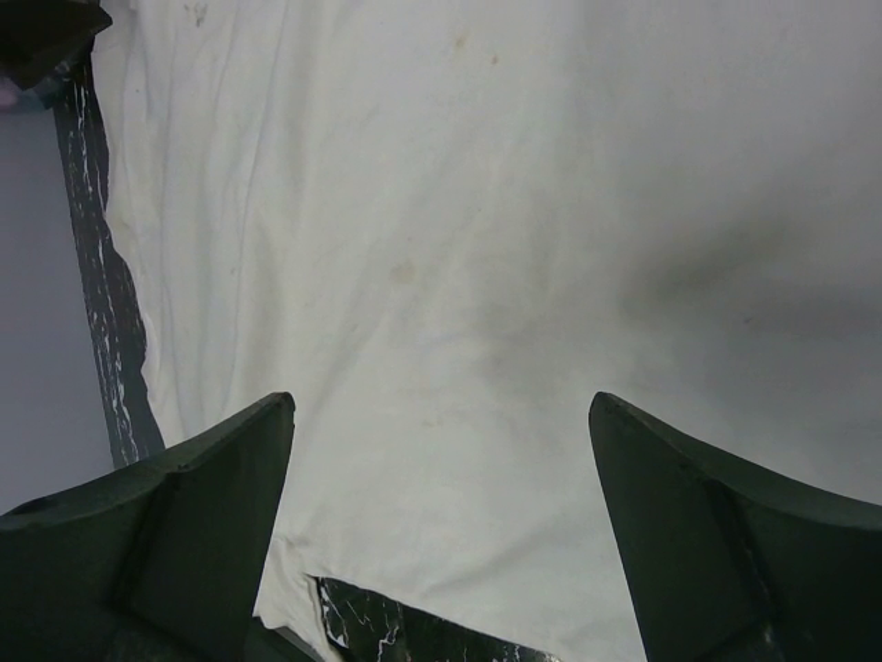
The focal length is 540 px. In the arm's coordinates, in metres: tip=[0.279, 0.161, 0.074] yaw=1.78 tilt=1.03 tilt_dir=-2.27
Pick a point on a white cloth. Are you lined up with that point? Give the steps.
White cloth: pixel (443, 219)
Spot straight below the gripper: (564, 375)
Error right in the picture ≈ -0.055 m
Error up in the picture ≈ 0.057 m
Picture right, in the arm's axes = (cos(yaw), sin(yaw)) = (cos(1.78), sin(1.78)) = (-0.208, 0.978)
Picture up, in the arm's axes = (-sin(yaw), cos(yaw)) = (-0.978, -0.208)
Move = error right × picture right + error up × picture up = -0.055 × (-0.208, 0.978) + 0.057 × (-0.978, -0.208) = (-0.044, -0.066) m
Goal = tip + move = (0.279, 0.161) + (-0.044, -0.066) = (0.235, 0.095) m
Distance to move = √((-0.044)² + (-0.066)²) = 0.079 m
Lined up (within 0.02 m)? 0.079 ≥ 0.02, so no
